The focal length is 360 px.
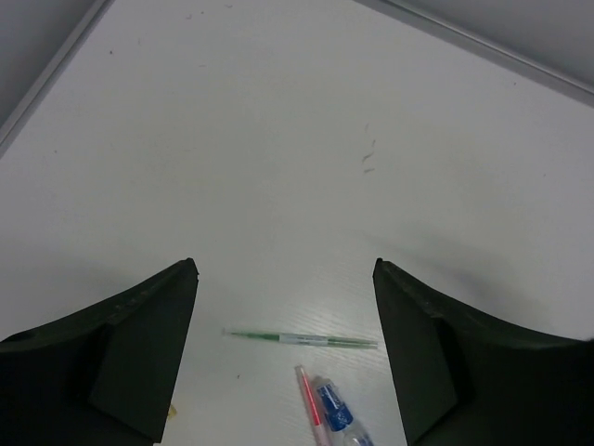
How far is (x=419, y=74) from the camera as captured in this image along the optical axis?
47.4 centimetres

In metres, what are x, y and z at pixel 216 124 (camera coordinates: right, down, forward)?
(-0.094, -0.110, 0.408)

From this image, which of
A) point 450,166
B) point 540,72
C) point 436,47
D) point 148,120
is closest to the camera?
point 148,120

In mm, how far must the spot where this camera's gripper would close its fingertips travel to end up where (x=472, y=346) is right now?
91

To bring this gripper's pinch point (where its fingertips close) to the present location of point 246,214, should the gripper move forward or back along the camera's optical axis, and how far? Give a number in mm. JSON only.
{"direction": "forward", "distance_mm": 236}

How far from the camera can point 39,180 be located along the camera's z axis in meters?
0.361

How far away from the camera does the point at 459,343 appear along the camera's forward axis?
7.2cm

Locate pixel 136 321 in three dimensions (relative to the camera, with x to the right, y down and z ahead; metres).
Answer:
(-0.044, 0.026, 0.096)

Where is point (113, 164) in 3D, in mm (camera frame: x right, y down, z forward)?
(-195, -61, 377)

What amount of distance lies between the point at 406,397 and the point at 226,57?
1.413 feet

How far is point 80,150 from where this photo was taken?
37.6 centimetres

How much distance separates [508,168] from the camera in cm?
45.5

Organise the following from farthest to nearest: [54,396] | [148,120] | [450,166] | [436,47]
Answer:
1. [436,47]
2. [450,166]
3. [148,120]
4. [54,396]

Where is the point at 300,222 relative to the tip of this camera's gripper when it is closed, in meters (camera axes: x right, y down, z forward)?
(0.006, -0.019, 0.242)

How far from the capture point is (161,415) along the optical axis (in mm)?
113

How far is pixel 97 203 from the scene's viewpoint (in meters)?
0.363

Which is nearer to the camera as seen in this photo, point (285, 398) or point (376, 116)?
point (285, 398)

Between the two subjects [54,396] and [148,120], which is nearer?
[54,396]

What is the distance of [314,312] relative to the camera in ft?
1.206

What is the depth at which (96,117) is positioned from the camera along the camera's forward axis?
389mm

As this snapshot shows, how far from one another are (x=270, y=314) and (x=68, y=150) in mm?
269

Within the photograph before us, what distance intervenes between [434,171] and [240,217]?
0.237 metres

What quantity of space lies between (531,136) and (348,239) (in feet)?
0.971

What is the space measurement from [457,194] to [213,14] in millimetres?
373

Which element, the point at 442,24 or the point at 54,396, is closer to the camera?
the point at 54,396

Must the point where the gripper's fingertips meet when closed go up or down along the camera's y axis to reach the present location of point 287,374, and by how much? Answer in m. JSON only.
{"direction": "down", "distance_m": 0.127}

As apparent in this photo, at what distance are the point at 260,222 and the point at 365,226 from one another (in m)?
0.115
